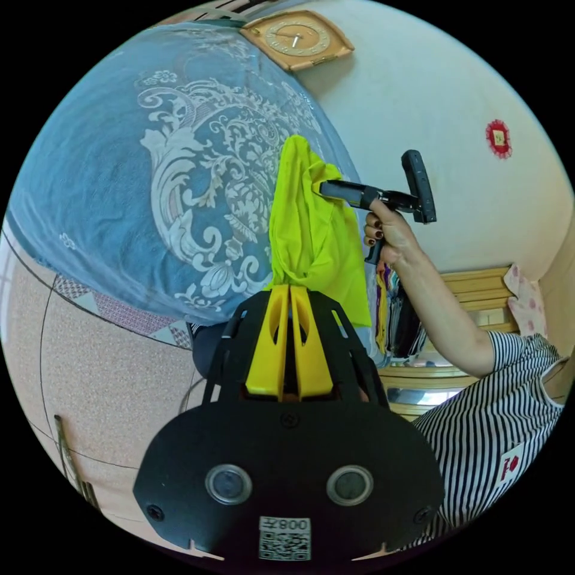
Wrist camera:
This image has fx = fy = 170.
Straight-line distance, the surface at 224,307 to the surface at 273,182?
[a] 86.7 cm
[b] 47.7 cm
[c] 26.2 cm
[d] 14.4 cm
c
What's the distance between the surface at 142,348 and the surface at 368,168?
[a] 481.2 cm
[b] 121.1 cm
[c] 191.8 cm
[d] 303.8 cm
c
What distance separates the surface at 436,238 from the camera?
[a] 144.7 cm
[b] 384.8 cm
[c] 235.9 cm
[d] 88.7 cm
a
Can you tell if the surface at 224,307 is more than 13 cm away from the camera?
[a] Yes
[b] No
a
